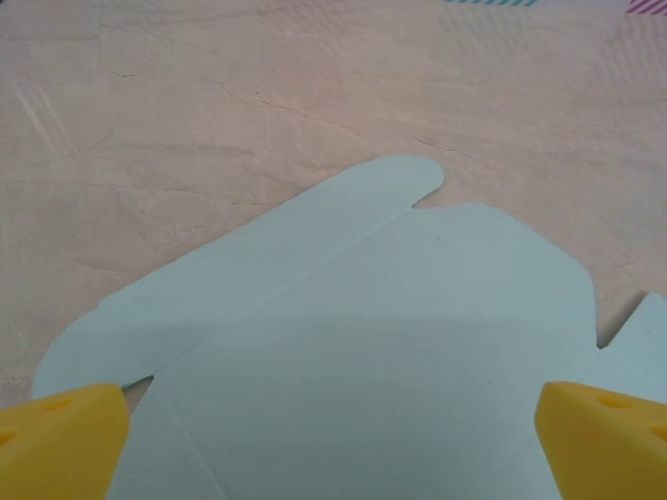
range to point (x=220, y=333) - 16.3 cm.
point (x=526, y=378) distance to camera - 15.8 cm.
point (x=326, y=265)/point (x=514, y=161) closer to camera - Point (x=326, y=265).
point (x=467, y=198) vs point (x=349, y=51) farther - Point (x=349, y=51).
point (x=388, y=243) distance from viewpoint - 19.6 cm.
d(point (x=514, y=161), point (x=220, y=333)) - 19.0 cm.
